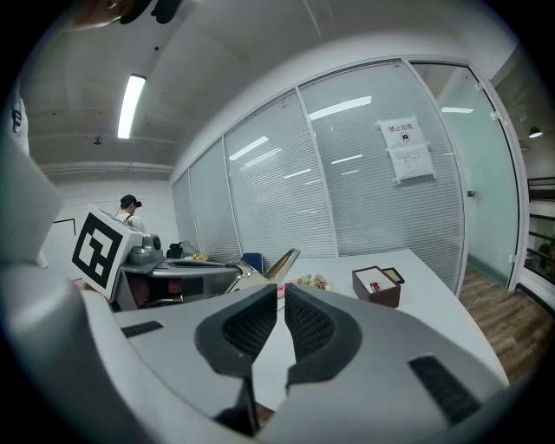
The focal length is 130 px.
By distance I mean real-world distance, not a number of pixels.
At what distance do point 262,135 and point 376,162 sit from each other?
1.09 metres

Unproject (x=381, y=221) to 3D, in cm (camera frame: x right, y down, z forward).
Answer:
(72.8, -0.2, 82.1)

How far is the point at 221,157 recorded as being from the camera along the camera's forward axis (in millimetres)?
1559

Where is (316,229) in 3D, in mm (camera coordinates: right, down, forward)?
(298, 62, 1062)

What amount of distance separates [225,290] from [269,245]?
3.973ft

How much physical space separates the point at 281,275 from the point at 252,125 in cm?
162.1

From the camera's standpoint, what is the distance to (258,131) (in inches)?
48.38

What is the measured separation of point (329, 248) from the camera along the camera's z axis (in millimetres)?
1028

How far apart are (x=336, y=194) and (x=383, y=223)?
41.6cm

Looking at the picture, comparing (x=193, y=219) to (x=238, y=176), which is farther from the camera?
(x=193, y=219)

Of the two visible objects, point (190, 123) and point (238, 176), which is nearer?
point (238, 176)

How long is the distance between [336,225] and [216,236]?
1614mm

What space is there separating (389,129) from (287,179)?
3.027ft

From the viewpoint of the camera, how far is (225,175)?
5.095 ft

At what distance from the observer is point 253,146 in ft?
4.21

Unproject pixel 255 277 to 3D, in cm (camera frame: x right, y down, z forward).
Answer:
(-2.9, 6.4, 14.3)

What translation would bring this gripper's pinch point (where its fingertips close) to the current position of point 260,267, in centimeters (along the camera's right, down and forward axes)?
(-19.8, 41.1, 117.7)

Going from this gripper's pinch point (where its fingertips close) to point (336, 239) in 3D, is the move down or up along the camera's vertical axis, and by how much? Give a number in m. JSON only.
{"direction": "down", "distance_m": 0.088}

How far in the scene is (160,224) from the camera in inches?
93.81

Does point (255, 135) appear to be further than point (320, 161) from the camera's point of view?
Yes

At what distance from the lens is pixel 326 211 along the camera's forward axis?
100.7 cm

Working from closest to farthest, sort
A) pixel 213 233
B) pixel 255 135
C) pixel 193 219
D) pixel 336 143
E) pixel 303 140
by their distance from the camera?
pixel 336 143
pixel 303 140
pixel 255 135
pixel 213 233
pixel 193 219

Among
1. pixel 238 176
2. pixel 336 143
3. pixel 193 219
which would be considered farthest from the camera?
pixel 193 219

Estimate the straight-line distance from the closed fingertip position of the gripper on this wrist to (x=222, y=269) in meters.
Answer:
0.07

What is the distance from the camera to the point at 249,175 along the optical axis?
1.35 m

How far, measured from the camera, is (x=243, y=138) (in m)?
1.35

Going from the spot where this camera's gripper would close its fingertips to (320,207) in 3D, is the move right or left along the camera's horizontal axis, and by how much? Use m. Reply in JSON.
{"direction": "right", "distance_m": 0.325}
